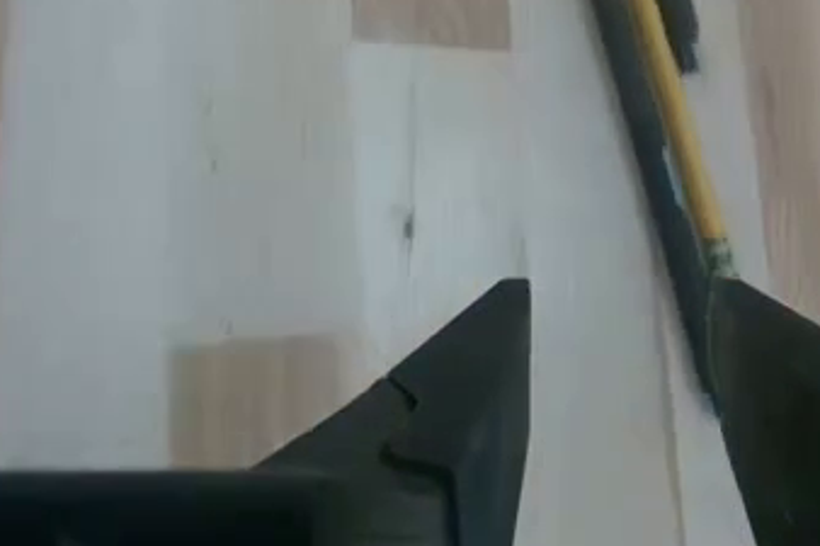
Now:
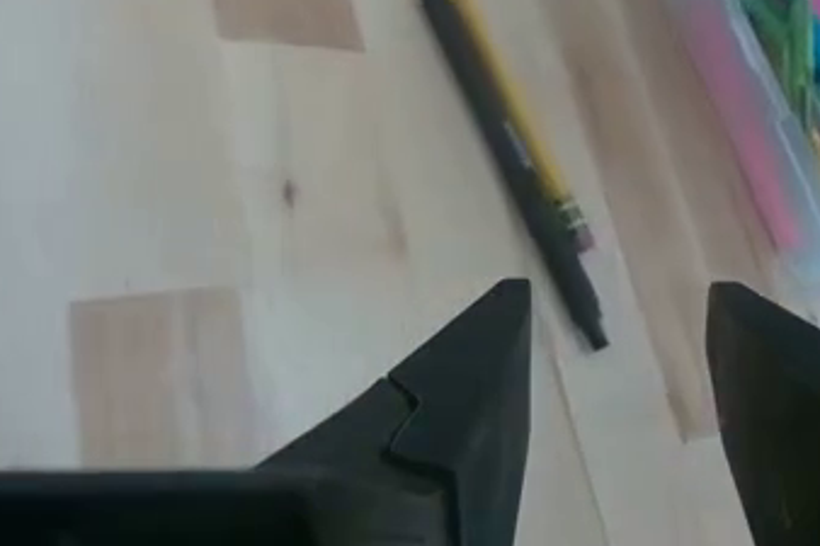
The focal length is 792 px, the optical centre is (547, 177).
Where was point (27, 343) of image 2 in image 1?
[124, 390]
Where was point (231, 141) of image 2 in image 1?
[352, 166]
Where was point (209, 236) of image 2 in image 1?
[317, 277]
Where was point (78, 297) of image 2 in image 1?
[178, 339]
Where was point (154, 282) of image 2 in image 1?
[255, 328]
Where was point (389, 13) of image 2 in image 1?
[549, 4]
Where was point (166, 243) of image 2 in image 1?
[271, 284]
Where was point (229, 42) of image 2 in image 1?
[363, 44]
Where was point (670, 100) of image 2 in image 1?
out of view
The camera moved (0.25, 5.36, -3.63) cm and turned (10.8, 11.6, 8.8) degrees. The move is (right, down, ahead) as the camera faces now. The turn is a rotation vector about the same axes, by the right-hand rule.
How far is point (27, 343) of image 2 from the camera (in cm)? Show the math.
In image 1: (124, 390)
Lens distortion: small
Without the rotation = (124, 390) rotated by (-10.8, -11.6, -8.8) degrees = (-101, 703)
Parallax in y = 703 - 343 = 360 px
Pixels from centre = 703 - 177 = 526 px
Depth = (focal length * move down - pixels from centre * move ahead) / parallax = (792 * 5.36 - 526 * (-3.63)) / 360 = (4245.12 - (-1909.38)) / 360 = 6154.5 / 360 = 17.1 cm
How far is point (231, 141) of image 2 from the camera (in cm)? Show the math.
In image 1: (352, 166)
Lens distortion: small
Without the rotation = (352, 166) rotated by (-10.8, -11.6, -8.8) degrees = (177, 368)
Parallax in y = 368 - 141 = 227 px
Pixels from centre = 368 - 177 = 191 px
Depth = (focal length * move down - pixels from centre * move ahead) / parallax = (792 * 5.36 - 191 * (-3.63)) / 227 = (4245.12 - (-693.33)) / 227 = 4938.45 / 227 = 21.8 cm
